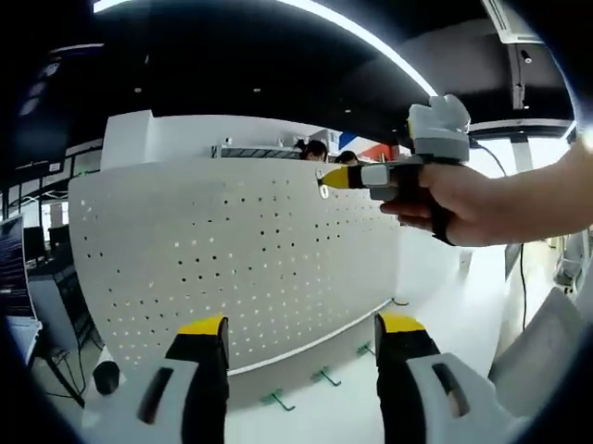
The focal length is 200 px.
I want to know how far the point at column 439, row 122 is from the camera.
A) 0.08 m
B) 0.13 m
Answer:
B) 0.13 m
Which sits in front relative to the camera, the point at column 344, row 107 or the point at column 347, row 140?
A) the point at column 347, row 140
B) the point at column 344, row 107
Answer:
B) the point at column 344, row 107
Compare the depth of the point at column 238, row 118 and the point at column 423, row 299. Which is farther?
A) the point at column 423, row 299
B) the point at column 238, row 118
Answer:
B) the point at column 238, row 118
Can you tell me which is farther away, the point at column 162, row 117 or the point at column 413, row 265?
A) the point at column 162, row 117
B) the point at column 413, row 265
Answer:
A) the point at column 162, row 117
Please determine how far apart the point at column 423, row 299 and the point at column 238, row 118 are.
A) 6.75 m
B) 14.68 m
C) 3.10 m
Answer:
C) 3.10 m
